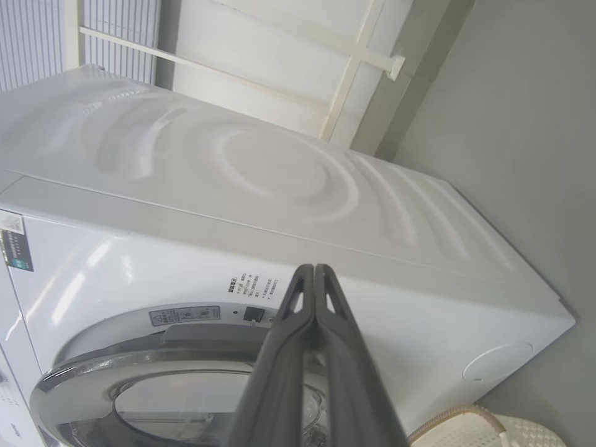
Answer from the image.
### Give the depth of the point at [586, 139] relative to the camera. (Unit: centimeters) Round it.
46

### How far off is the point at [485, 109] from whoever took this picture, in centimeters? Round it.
70

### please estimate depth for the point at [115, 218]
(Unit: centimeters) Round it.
27

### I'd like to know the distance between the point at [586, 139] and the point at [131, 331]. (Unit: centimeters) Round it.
69

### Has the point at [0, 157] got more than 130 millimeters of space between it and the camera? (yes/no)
yes

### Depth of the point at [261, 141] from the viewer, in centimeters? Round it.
53

